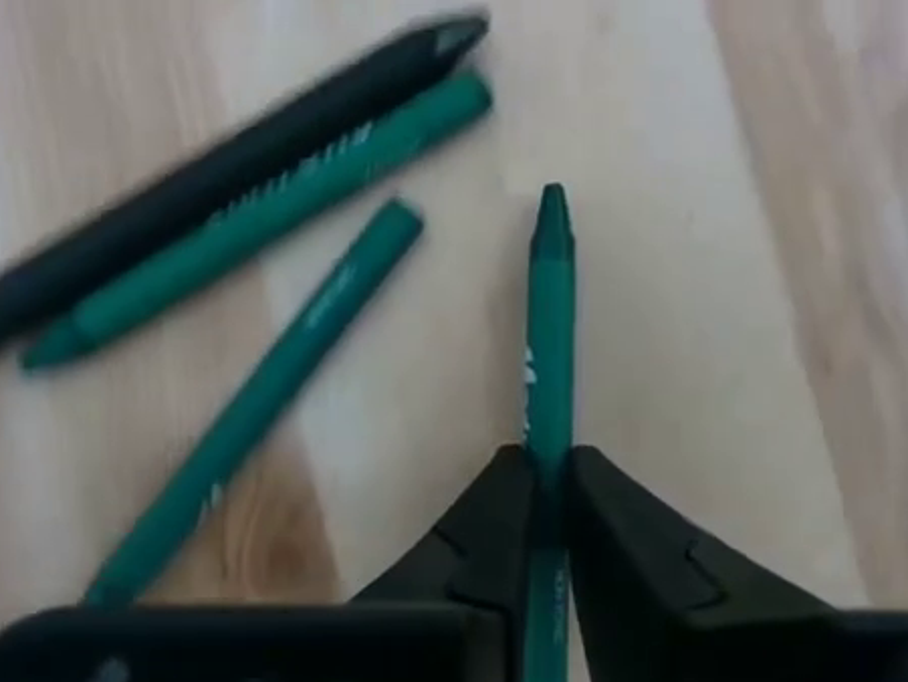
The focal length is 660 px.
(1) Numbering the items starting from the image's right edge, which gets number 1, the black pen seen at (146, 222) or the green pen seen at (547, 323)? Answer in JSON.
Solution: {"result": "the green pen"}
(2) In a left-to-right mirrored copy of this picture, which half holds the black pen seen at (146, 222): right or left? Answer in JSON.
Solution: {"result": "right"}
